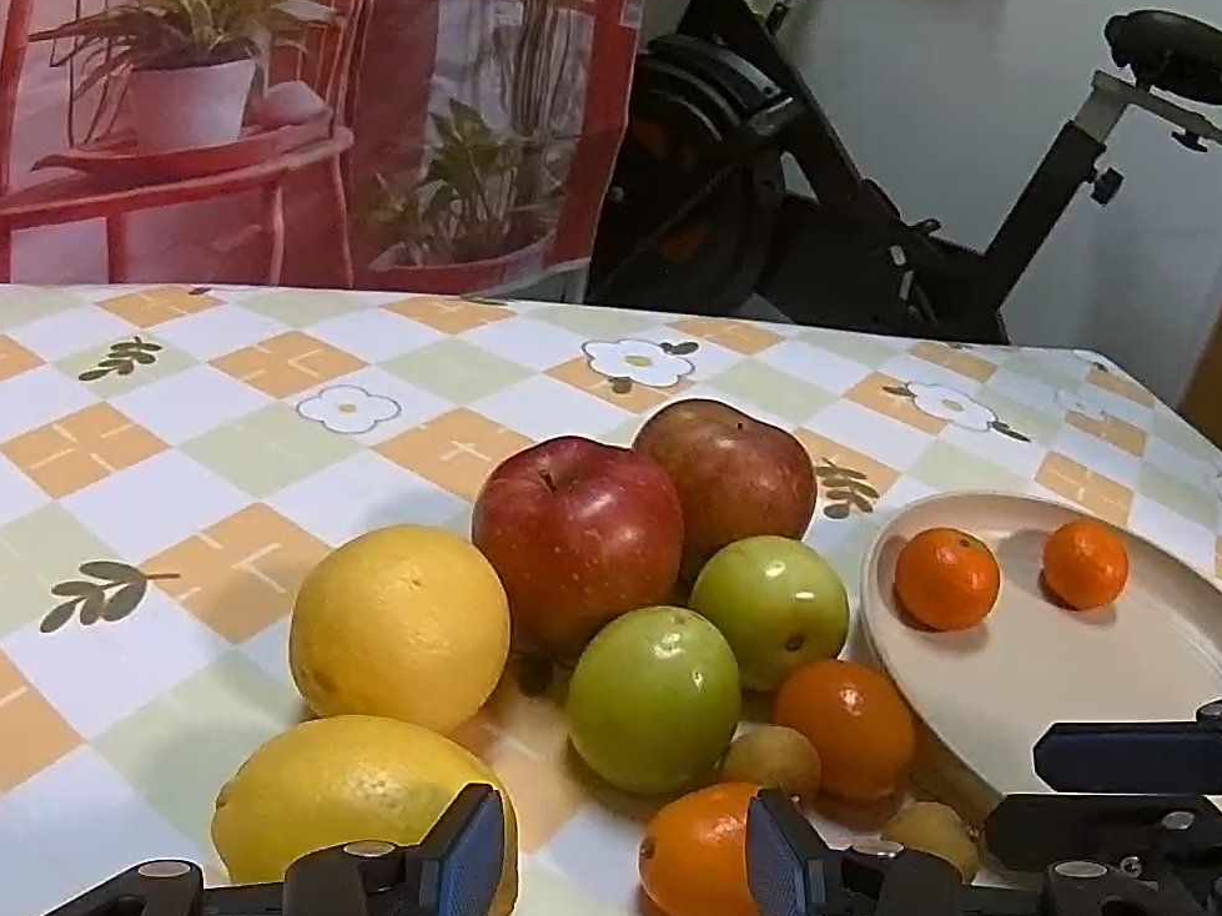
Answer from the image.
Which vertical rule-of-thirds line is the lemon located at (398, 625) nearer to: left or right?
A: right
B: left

B

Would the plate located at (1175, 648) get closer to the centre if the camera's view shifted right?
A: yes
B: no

A

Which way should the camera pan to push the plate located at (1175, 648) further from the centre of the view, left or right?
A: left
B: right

A

